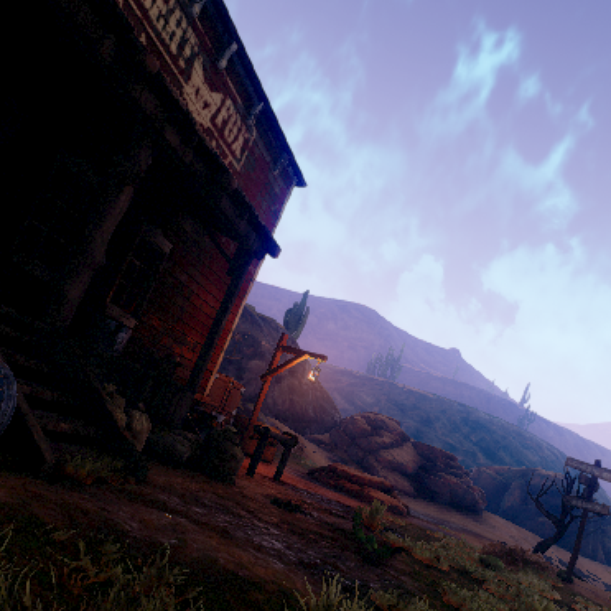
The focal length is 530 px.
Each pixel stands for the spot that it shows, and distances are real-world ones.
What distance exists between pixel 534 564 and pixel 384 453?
15806mm

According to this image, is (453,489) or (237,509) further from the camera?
(453,489)

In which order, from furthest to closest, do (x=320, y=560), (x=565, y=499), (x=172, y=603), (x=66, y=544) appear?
(x=565, y=499) → (x=320, y=560) → (x=66, y=544) → (x=172, y=603)

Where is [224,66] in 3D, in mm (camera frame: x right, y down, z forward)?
(-1438, -4295, 10070)

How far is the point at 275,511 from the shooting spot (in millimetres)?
6149

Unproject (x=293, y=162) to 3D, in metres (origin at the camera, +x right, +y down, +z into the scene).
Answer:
(-0.25, -3.46, 13.31)

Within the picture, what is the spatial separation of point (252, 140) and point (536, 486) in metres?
38.3

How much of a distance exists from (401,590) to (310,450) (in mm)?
20732

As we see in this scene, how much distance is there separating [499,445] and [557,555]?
3322 centimetres

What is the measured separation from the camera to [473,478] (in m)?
42.7

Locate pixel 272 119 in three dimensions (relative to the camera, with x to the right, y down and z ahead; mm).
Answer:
(-683, -3988, 11874)

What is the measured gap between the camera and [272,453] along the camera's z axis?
14793 millimetres

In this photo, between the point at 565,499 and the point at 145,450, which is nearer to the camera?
the point at 145,450

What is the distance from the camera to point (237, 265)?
9034 mm

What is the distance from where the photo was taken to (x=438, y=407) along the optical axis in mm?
63654

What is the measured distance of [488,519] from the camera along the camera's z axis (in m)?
26.6

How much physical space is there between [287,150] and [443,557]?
9423mm

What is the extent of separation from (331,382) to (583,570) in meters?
42.1

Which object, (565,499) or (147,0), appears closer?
(147,0)

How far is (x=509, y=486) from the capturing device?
41.3 m

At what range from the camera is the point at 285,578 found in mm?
3170

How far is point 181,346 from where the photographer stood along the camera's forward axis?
11287 millimetres

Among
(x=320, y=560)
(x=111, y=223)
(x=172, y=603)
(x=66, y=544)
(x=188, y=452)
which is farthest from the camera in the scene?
(x=188, y=452)
